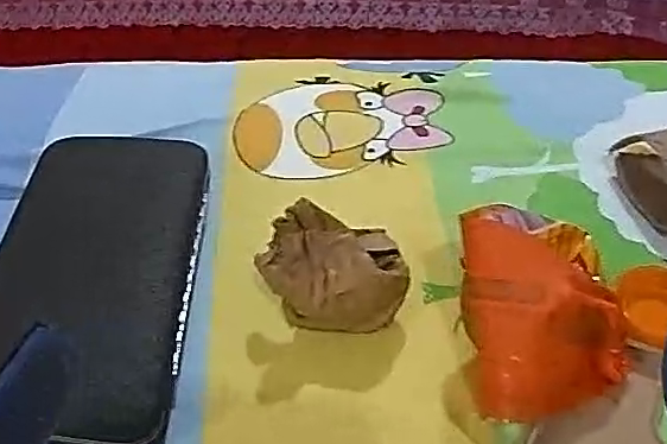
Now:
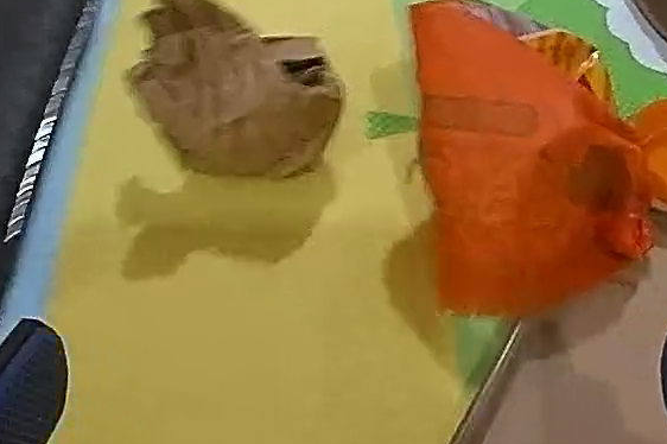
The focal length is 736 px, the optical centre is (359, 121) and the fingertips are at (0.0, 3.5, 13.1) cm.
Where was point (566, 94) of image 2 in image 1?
[565, 273]
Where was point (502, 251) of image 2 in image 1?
[524, 378]
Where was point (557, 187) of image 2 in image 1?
[560, 335]
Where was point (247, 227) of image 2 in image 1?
[342, 366]
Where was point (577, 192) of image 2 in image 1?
[575, 337]
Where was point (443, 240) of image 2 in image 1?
[482, 373]
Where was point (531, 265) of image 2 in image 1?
[544, 387]
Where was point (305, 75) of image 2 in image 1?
[384, 261]
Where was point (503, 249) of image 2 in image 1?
[524, 378]
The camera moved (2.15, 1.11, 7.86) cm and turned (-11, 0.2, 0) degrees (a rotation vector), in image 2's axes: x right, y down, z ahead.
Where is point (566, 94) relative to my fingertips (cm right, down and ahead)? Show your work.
Match in image 1: (565, 273)
Lens distortion: too large to triangulate
Depth by eye: about 15.7 cm
Right of the camera: about 4.6 cm
Down from the camera: about -0.6 cm
From the fingertips = (right, down, depth) - fingertips = (4.6, -0.6, 15.7) - (0.0, 3.5, 13.1) = (4.6, -4.1, 2.6) cm
Between the fingers? no
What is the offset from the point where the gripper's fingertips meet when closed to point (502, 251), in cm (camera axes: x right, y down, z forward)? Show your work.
Match in image 1: (524, 378)
Lens distortion: too large to triangulate
Depth by eye: about 15.3 cm
Right of the camera: about 3.1 cm
Down from the camera: about 2.8 cm
From the fingertips = (right, down, depth) - fingertips = (3.1, 2.8, 15.3) - (0.0, 3.5, 13.1) = (3.1, -0.7, 2.2) cm
Between the fingers? no
